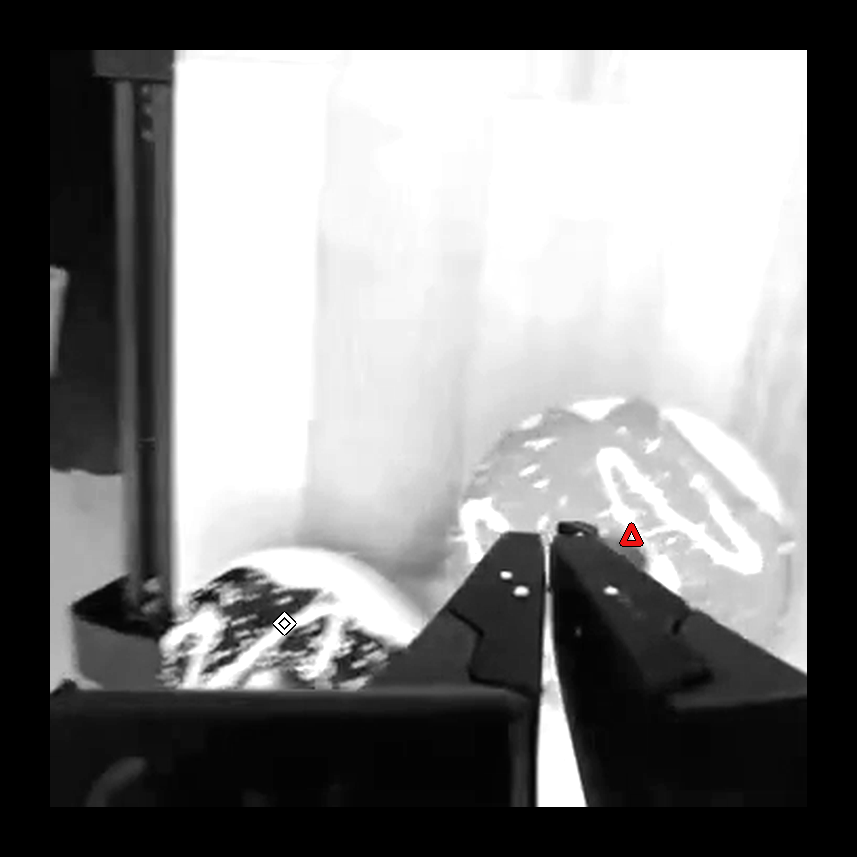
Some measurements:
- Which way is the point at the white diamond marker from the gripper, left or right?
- Left.
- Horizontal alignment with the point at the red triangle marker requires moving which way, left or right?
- Right.
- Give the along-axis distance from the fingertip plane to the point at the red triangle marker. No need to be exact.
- 0.04 m.
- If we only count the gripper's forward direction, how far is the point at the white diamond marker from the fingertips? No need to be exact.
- 0.05 m.
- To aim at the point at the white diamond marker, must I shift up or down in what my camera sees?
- Down.
